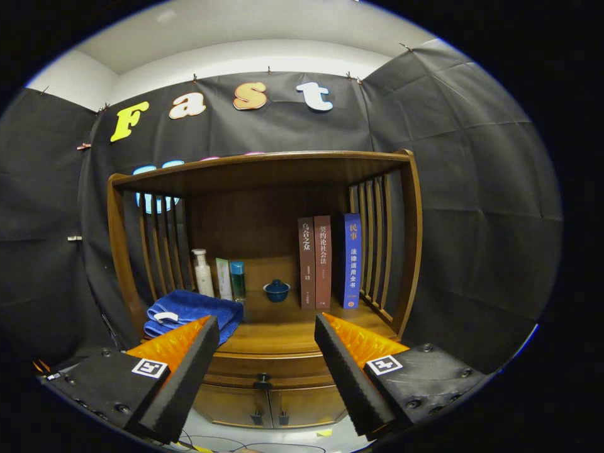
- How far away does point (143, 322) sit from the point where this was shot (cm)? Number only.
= 29.1
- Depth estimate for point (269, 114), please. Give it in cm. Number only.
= 97.9
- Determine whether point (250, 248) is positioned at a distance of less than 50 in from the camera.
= Yes
